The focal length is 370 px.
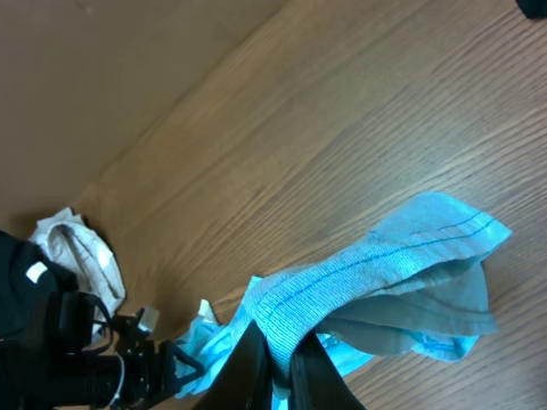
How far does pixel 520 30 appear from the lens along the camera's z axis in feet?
1.45

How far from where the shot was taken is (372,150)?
1.685ft

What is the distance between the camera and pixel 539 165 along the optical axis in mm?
417

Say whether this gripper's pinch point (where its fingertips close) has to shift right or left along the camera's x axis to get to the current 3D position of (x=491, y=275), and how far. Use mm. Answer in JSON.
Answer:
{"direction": "right", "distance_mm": 254}

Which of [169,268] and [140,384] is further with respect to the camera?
[169,268]

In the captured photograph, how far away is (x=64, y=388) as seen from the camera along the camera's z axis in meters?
0.41

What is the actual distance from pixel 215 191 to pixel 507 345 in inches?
18.25

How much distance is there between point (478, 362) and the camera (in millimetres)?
423

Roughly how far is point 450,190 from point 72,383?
0.50 metres

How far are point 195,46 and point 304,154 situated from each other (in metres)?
0.26

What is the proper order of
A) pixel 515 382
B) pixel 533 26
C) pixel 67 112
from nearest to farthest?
pixel 515 382
pixel 533 26
pixel 67 112

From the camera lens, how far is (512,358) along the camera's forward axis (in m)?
0.41

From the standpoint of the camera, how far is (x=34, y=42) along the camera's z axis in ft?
1.58

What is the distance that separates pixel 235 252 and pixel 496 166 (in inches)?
15.28

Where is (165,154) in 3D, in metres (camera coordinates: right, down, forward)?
(-0.204, -0.096, 0.704)

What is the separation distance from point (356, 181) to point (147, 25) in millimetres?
377

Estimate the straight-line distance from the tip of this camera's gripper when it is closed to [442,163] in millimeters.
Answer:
439

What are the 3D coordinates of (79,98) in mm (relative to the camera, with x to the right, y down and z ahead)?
(-312, -172, 594)

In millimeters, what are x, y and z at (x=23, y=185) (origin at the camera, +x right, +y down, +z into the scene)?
(-478, -38, 708)

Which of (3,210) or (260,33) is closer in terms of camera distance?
(260,33)

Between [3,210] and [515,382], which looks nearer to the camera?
[515,382]

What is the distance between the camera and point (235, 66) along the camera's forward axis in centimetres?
65.1

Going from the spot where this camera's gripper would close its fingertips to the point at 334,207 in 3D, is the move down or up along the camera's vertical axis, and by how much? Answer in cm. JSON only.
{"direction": "up", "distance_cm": 3.0}

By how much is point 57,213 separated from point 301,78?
59.9cm

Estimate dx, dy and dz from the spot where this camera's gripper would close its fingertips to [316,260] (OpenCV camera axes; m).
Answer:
(0.061, 0.045, 0.439)

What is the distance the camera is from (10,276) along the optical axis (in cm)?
70.4

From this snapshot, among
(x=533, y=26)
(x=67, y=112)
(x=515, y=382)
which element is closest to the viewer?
(x=515, y=382)
